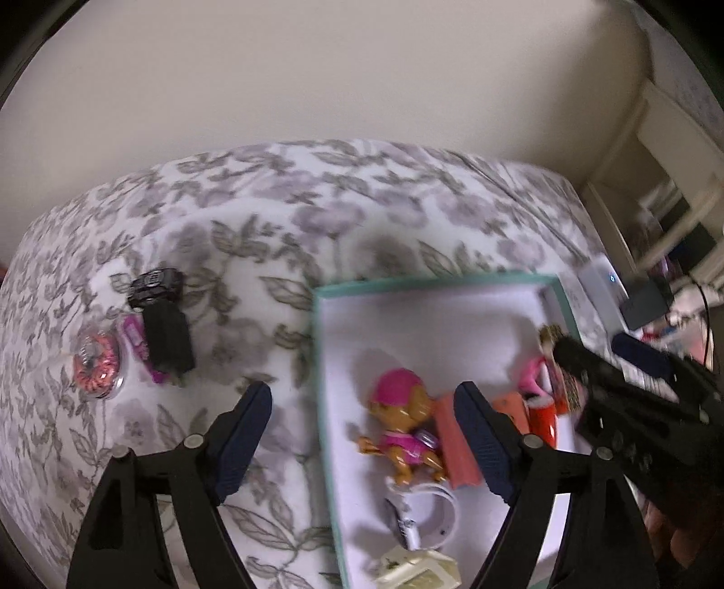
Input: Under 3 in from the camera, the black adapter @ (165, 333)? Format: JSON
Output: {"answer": false}
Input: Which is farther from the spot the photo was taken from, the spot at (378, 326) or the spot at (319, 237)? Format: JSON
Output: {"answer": "spot at (319, 237)"}
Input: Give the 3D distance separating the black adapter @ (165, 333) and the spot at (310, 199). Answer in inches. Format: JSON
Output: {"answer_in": 7.8}
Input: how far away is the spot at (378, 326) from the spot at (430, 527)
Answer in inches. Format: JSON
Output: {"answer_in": 6.5}
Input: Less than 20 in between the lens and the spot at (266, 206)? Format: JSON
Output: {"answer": true}
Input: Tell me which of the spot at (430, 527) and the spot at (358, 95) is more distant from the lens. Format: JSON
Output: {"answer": "spot at (358, 95)"}
